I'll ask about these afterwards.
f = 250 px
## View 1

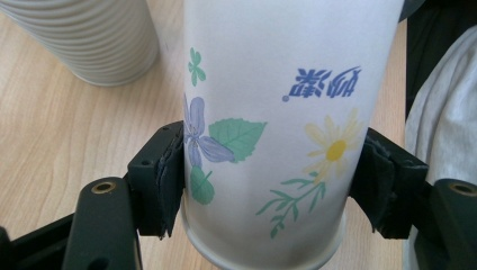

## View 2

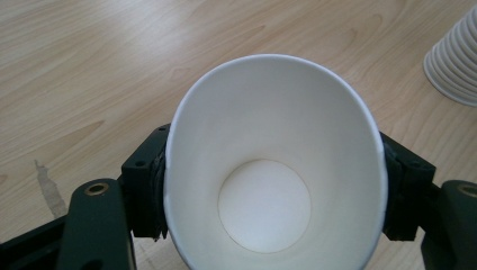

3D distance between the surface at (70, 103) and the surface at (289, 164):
0.18 metres
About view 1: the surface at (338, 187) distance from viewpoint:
0.07 metres
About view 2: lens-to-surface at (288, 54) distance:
0.23 metres
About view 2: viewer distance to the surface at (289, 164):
0.13 metres
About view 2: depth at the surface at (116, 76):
0.21 metres
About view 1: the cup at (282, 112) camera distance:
0.06 metres
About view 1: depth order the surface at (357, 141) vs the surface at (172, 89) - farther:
the surface at (172, 89)
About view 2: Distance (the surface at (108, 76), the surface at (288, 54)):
0.16 metres
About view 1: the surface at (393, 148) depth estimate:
0.08 metres
